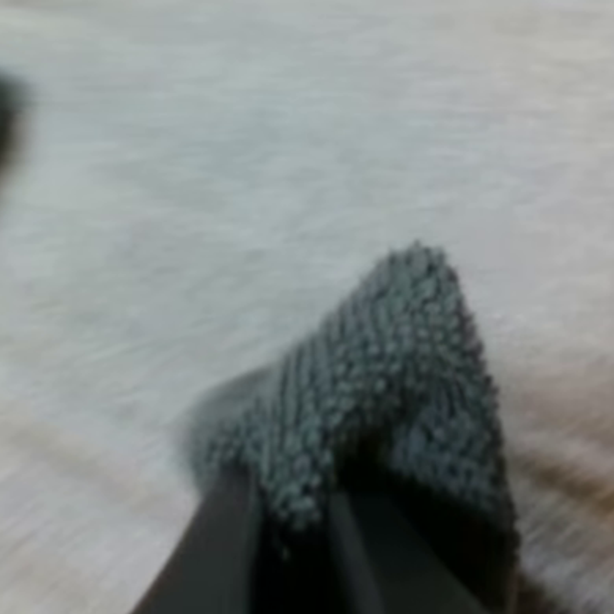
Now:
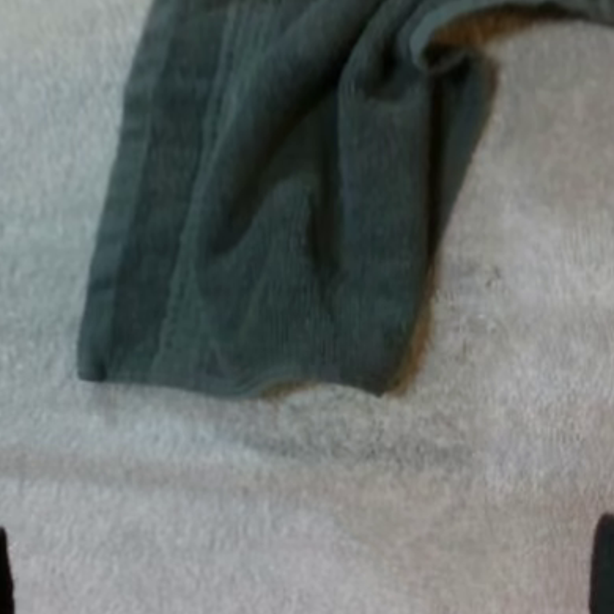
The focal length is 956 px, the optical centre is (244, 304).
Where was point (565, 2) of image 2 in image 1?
out of view
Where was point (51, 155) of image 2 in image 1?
[410, 201]
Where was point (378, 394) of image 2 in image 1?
out of view
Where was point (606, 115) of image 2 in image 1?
out of view
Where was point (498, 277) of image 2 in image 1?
out of view
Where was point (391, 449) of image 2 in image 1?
out of view
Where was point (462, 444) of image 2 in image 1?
out of view
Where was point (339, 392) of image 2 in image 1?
out of view
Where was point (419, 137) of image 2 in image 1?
out of view
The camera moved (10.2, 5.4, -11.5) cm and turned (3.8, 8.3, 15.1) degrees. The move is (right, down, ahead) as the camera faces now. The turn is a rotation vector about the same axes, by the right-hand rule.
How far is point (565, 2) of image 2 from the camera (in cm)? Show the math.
Match in image 1: out of view, so can't triangulate
Depth by eye: about 41.4 cm
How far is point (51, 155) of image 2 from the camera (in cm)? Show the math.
Match in image 1: (410, 201)
Lens distortion: small
Corrected for the turn = (410, 201) rotated by (-3.8, -8.3, -15.1) degrees = (247, 244)
Disparity in x = 247 - 51 = 196 px
Pixels from centre = 247 - 244 = 3 px
Depth = (focal length * move right - pixels from centre * move ahead) / disparity = (956 * 10.2 - 3 * (-11.5)) / 196 = (9751.2 - (-34.5)) / 196 = 9785.7 / 196 = 49.9 cm
